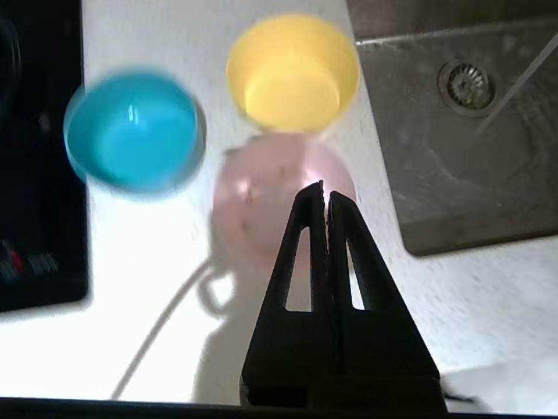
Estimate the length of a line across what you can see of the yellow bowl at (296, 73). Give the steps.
Real size ≈ 12.2 cm
Edges: (226, 73), (359, 73)
Size in pixels = 359 - 226 = 133 px
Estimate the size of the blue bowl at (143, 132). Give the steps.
Real size ≈ 11.5 cm
Edges: (63, 132), (198, 132)
Size in pixels = 198 - 63 = 135 px
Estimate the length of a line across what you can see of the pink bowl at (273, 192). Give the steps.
Real size ≈ 12.0 cm
Edges: (220, 240), (326, 147)
Size in pixels = sqrt((326 - 220)^2 + (240 - 147)^2) = 141 px
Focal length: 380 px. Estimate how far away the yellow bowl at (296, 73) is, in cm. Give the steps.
Distance = focal length * real size / size in pixels = 380 * 12.2 / 133 = 34.9 cm
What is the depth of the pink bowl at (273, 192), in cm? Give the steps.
Distance = focal length * real size / size in pixels = 380 * 12.0 / 141 = 32.3 cm
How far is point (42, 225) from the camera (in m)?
0.354
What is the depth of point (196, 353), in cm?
33.6
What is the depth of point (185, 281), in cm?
34.8
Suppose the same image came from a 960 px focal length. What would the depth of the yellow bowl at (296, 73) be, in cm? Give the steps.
Distance = focal length * real size / size in pixels = 960 * 12.2 / 133 = 88.1 cm
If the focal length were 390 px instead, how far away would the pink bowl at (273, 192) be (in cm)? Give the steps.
Distance = focal length * real size / size in pixels = 390 * 12.0 / 141 = 33.2 cm
